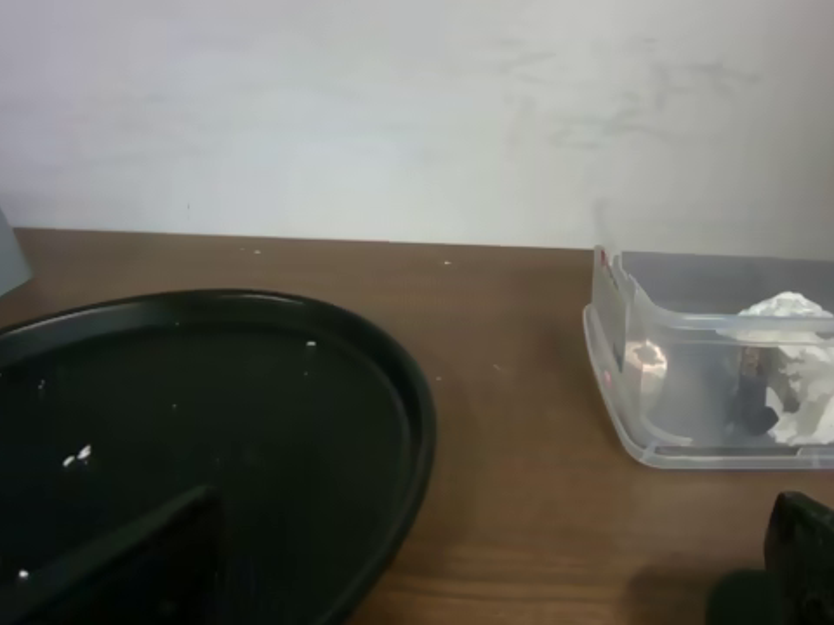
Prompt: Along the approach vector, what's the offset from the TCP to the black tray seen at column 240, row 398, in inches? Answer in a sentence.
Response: To be level with the black tray seen at column 240, row 398, the gripper must still advance 9.5 inches.

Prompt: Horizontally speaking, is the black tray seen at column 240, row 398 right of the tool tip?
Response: No.

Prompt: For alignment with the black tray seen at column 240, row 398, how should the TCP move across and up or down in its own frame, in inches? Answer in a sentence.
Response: The alignment correction needed for the black tray seen at column 240, row 398 in the tool frame is 6.7 inches to the left and 5.4 inches down.

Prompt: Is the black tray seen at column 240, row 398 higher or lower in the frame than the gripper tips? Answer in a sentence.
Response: In the frame, the black tray seen at column 240, row 398 appears higher than the gripper tips.

